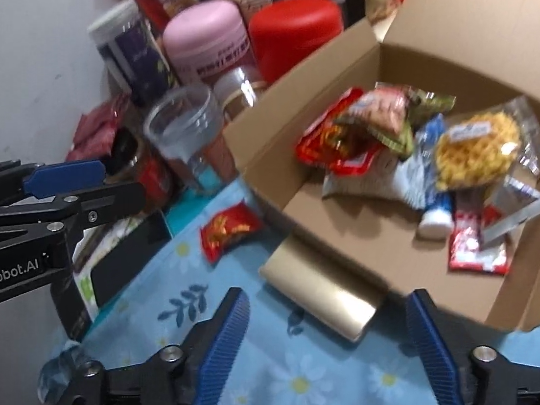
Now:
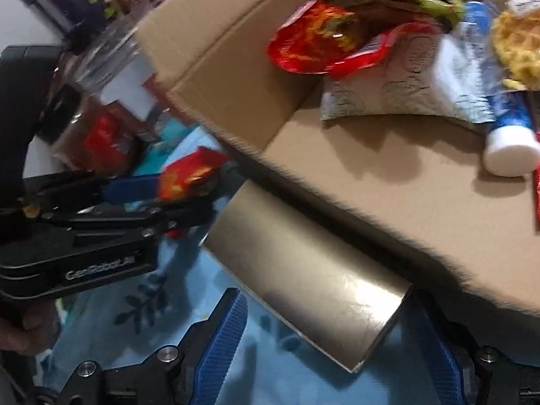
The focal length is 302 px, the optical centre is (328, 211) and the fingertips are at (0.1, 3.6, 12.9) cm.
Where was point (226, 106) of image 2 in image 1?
[267, 179]
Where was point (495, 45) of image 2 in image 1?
[436, 156]
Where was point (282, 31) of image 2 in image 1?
[305, 137]
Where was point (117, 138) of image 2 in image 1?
[161, 178]
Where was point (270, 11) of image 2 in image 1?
[300, 121]
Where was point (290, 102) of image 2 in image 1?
[301, 176]
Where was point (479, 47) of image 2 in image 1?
[426, 155]
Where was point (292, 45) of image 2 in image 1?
[309, 145]
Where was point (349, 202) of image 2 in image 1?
[335, 246]
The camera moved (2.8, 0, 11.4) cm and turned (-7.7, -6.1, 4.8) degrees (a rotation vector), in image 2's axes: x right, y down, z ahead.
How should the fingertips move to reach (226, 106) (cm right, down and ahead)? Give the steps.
In image 1: (267, 179)
Lens distortion: too large to triangulate
Depth ≈ 15.7 cm
Right of the camera ≈ -5.7 cm
Down from the camera ≈ -6.0 cm
From the fingertips = (right, down, depth) − fingertips = (-5.7, -6.0, 15.7) − (0.1, 3.6, 12.9) = (-5.8, -9.6, 2.8) cm
Between the fingers? no
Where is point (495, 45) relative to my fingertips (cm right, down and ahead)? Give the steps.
In image 1: (436, 156)
Lens distortion: too large to triangulate
Depth ≈ 13.6 cm
Right of the camera ≈ 9.7 cm
Down from the camera ≈ -9.7 cm
From the fingertips = (right, down, depth) − fingertips = (9.7, -9.7, 13.6) − (0.1, 3.6, 12.9) = (9.6, -13.3, 0.7) cm
Between the fingers? no
